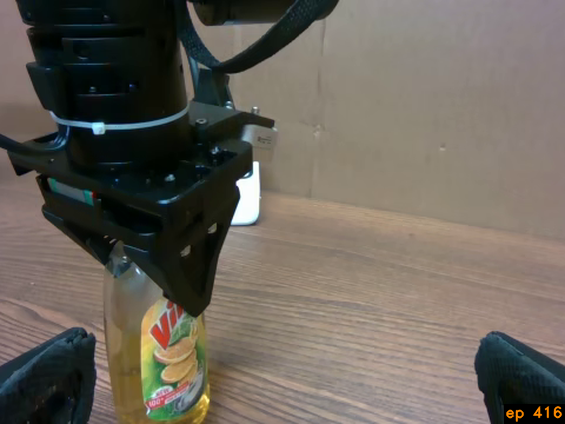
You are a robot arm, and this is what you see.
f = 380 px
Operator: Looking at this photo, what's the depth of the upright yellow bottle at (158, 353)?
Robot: Around 22.2cm.
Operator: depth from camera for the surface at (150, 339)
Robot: Around 21.8cm.
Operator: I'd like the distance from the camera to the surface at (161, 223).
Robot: Around 16.7cm.
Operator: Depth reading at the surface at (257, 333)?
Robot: Around 36.1cm.
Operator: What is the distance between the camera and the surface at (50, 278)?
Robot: Around 42.4cm.
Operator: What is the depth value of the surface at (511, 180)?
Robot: Around 54.4cm.
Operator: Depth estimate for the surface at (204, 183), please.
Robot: Around 16.3cm.
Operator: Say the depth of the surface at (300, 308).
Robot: Around 39.3cm.
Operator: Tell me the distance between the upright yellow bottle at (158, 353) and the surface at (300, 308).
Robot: Around 19.4cm.
